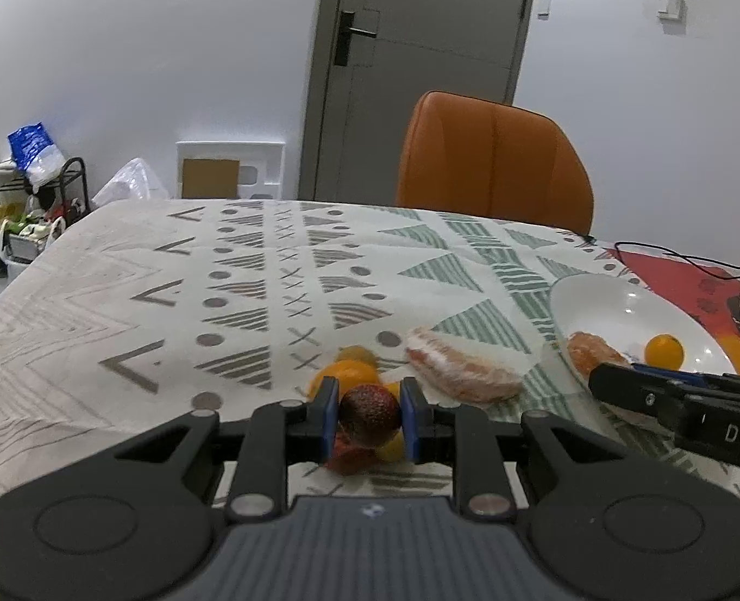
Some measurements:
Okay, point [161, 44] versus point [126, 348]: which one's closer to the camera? point [126, 348]
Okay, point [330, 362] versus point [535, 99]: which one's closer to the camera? point [330, 362]
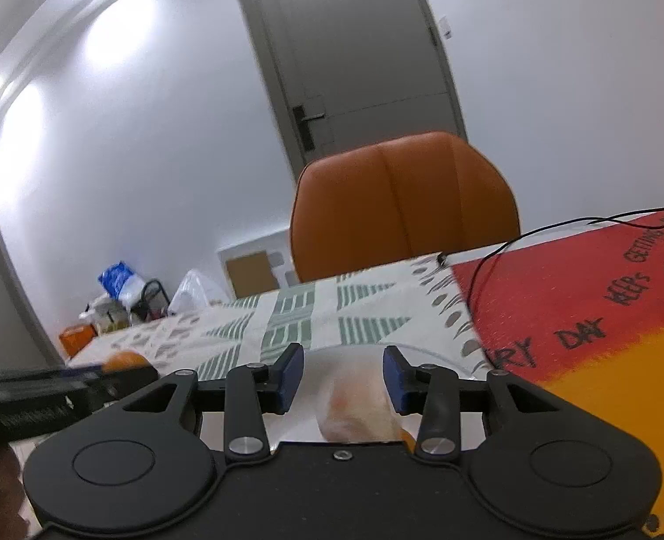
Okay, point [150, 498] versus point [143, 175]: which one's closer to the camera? point [150, 498]
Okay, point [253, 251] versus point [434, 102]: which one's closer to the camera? point [434, 102]
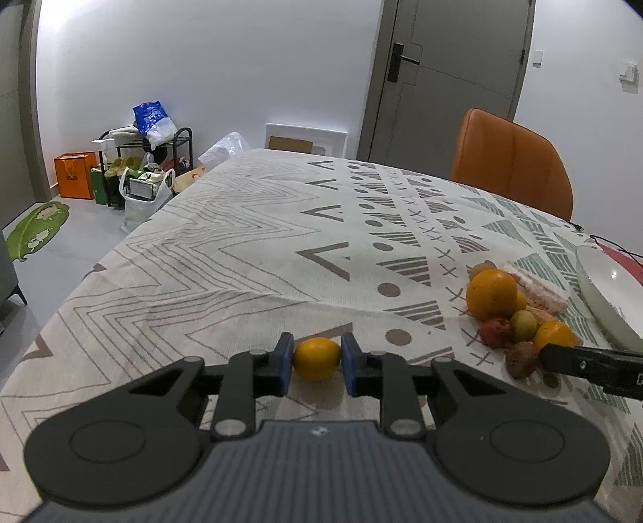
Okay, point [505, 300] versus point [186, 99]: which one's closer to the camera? point [505, 300]
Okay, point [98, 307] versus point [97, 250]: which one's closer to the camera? point [98, 307]
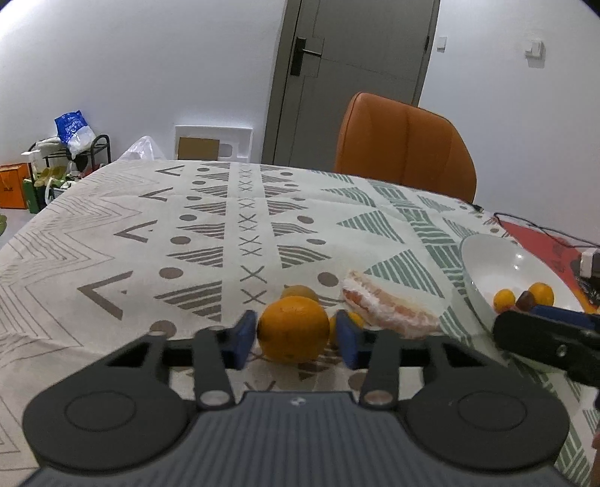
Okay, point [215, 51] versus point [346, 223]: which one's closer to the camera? point [346, 223]
